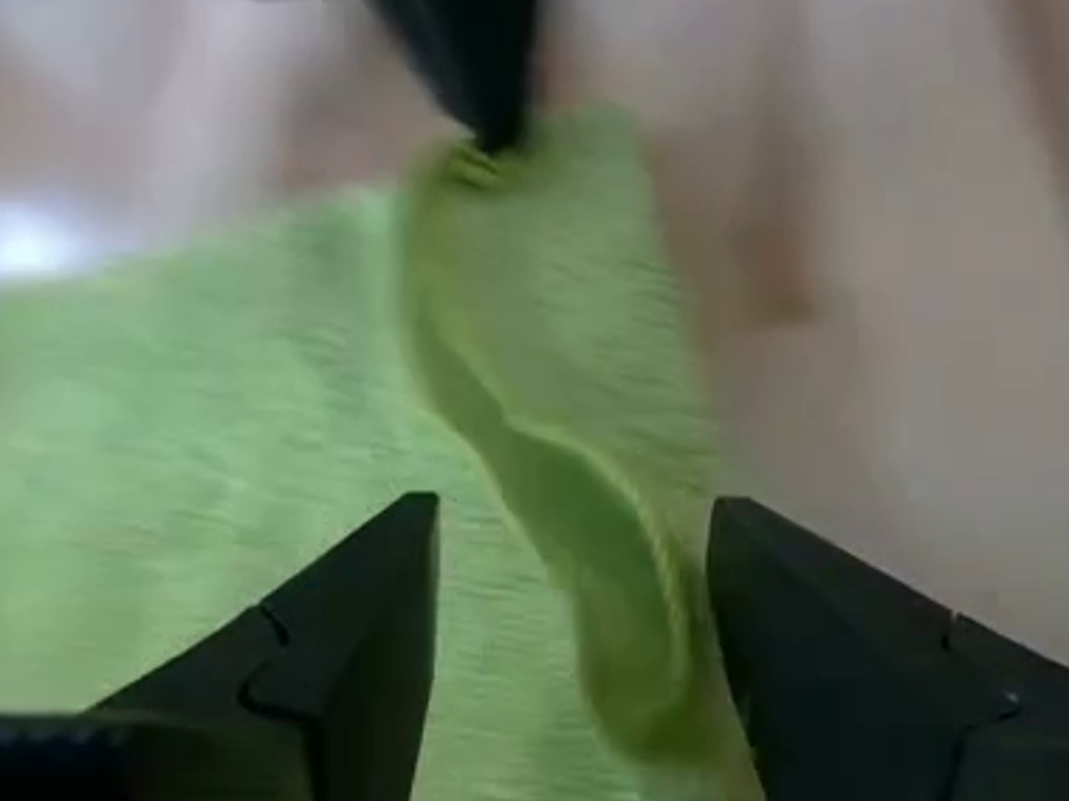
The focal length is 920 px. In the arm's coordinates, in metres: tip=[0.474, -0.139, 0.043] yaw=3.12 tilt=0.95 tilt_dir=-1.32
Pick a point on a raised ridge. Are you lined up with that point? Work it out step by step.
Raised ridge: pixel (585, 571)
Where the gripper would land, going straight down: (671, 639)
Offset right in the image: about -0.013 m
Offset up in the image: about 0.013 m
Image right, in the arm's axes = (cos(yaw), sin(yaw)) = (cos(3.12), sin(3.12)) = (-1.000, 0.022)
Image up, in the arm's axes = (-sin(yaw), cos(yaw)) = (-0.022, -1.000)
Move = offset right * image right + offset up * image up = -0.013 * (-1.000, 0.022) + 0.013 * (-0.022, -1.000) = (0.013, -0.013) m
Goal = tip + move = (0.474, -0.139) + (0.013, -0.013) = (0.487, -0.152) m
Distance to move = sqrt(0.013^2 + (-0.013)^2) = 0.018 m
Lined up (within 0.02 m)? 0.018 < 0.02, so yes
